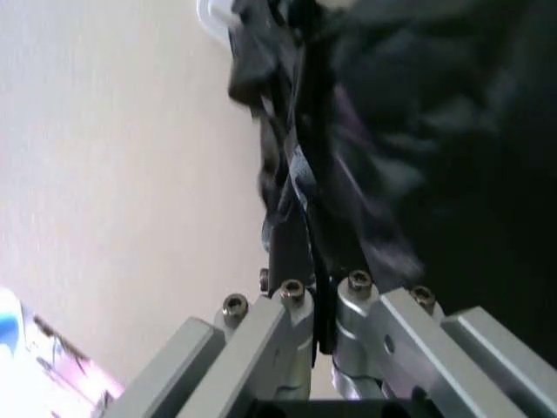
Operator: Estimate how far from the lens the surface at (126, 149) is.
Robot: 11.7 inches
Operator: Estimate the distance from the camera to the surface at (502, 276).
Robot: 7.2 inches
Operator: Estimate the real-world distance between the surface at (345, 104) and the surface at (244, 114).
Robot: 3.8 inches
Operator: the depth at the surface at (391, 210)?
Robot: 7.2 inches
